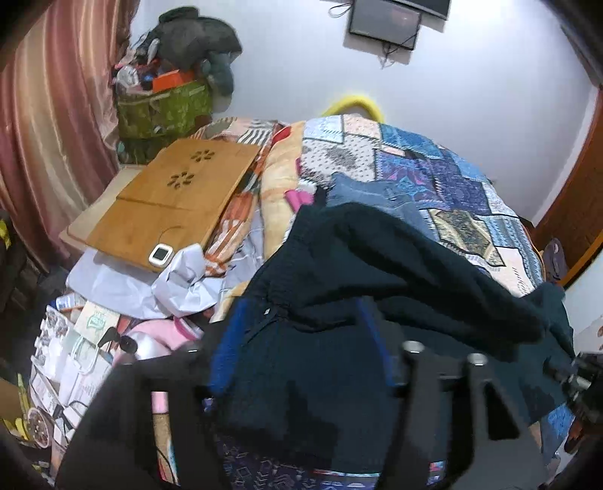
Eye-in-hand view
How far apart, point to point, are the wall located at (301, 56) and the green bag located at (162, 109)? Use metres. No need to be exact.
0.89 metres
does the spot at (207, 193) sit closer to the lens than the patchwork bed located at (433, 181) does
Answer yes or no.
yes
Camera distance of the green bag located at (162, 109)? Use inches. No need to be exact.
39 inches
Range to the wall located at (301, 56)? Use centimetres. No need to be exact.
109 centimetres
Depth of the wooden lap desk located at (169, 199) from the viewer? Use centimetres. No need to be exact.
49 centimetres
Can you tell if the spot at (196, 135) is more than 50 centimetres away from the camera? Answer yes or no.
yes
